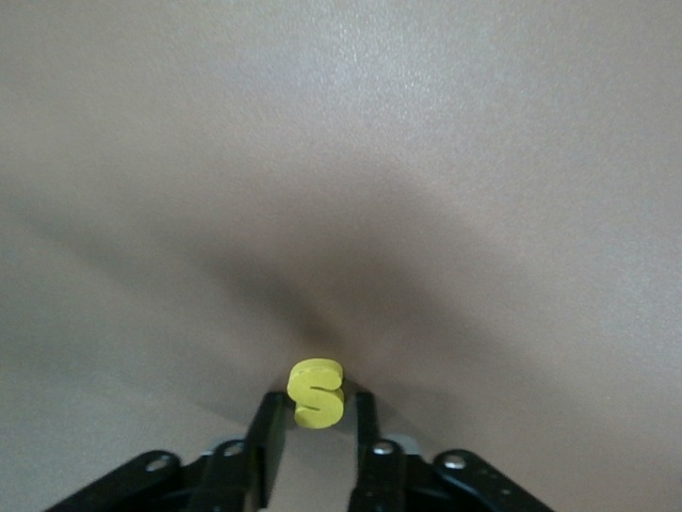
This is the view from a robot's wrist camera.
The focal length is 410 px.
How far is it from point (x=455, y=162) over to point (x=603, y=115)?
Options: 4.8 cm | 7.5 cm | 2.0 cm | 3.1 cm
4.8 cm

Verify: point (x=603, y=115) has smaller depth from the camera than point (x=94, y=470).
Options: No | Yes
Yes

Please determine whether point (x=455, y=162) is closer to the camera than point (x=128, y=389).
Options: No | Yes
Yes

